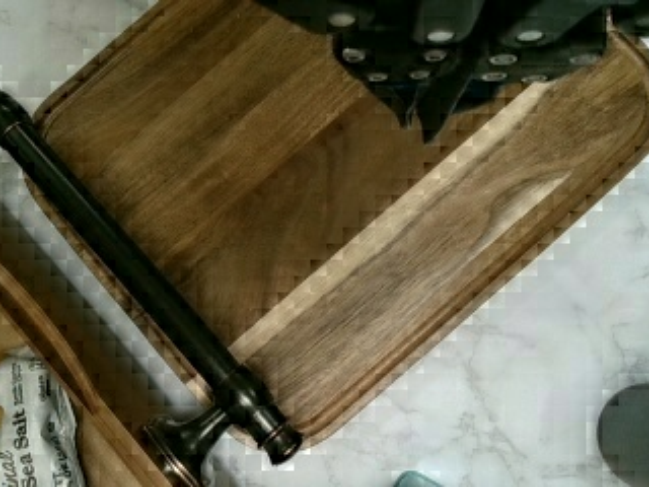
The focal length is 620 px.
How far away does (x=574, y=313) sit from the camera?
433 mm

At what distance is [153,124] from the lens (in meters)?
0.448

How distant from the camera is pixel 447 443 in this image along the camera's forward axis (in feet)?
1.388

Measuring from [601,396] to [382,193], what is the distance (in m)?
0.197

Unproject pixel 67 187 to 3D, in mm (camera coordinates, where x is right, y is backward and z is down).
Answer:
(-151, -362, -33)

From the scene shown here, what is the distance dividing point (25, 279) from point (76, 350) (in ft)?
0.176

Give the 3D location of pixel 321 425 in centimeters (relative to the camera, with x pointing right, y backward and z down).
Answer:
(-0.2, -41.8, 12.1)

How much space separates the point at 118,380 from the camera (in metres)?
0.372

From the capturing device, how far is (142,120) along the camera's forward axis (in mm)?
449

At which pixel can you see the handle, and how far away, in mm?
(120, 274), 360 mm

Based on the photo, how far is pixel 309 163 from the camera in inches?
17.35

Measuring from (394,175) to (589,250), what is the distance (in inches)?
5.59

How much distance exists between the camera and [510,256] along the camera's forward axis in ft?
1.409

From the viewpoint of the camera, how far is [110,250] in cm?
36.0

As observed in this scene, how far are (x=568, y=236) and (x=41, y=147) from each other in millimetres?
348
